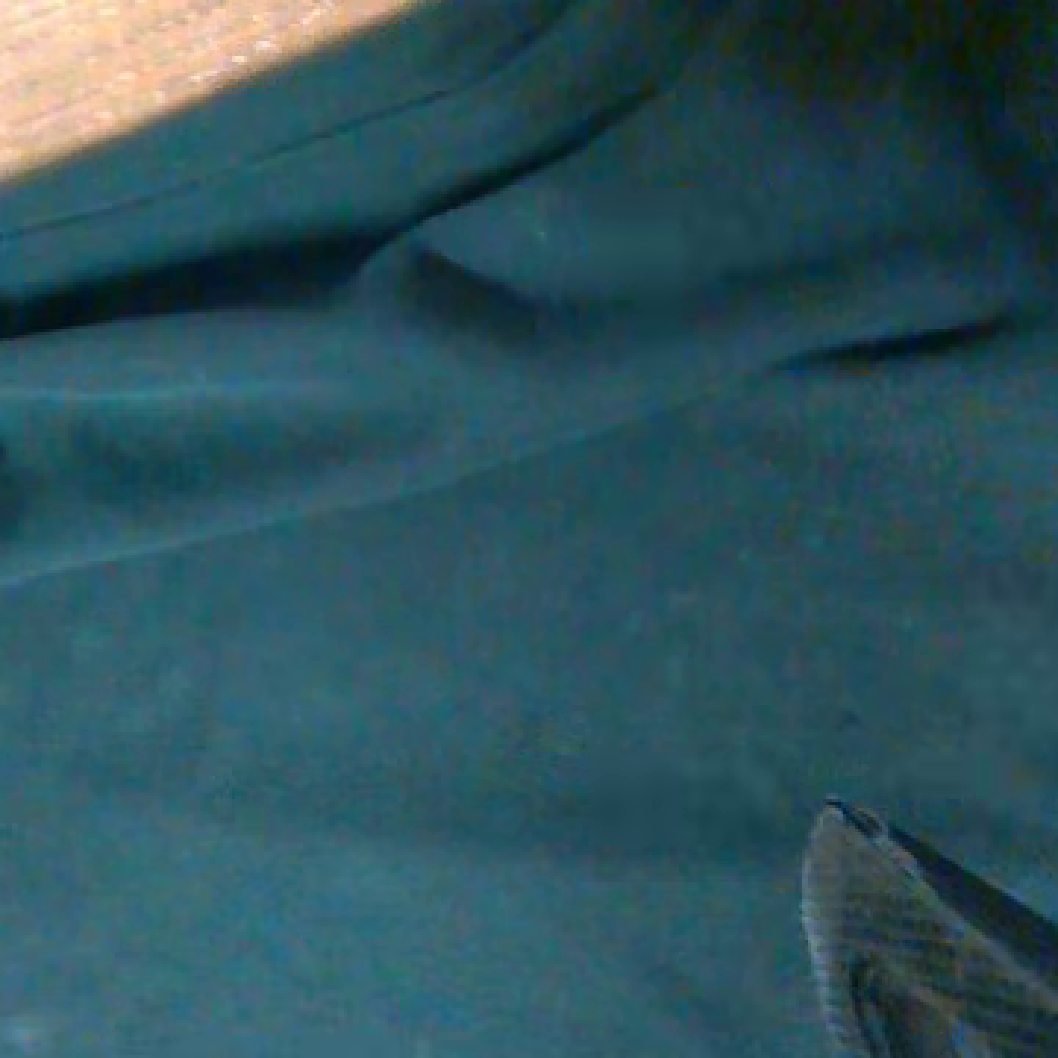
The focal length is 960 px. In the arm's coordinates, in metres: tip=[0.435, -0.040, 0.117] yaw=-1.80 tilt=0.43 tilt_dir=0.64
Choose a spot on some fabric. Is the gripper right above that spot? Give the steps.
Fabric: at (539, 456)
Where the gripper would land: (580, 598)
Offset right in the picture ~ -0.010 m
Offset up in the picture ~ 0.030 m
Picture right, in the arm's axes = (cos(yaw), sin(yaw)) = (cos(-1.80), sin(-1.80)) = (-0.227, -0.974)
Picture up, in the arm's axes = (-sin(yaw), cos(yaw)) = (0.974, -0.227)
Move = offset right * picture right + offset up * picture up = -0.010 * (-0.227, -0.974) + 0.030 * (0.974, -0.227) = (0.031, 0.003) m
Goal = tip + move = (0.435, -0.040) + (0.031, 0.003) = (0.466, -0.037) m
Length of the move = sqrt(0.031**2 + 0.003**2) = 0.031 m
Lined up (within 0.02 m)? 0.031 >= 0.02, so no
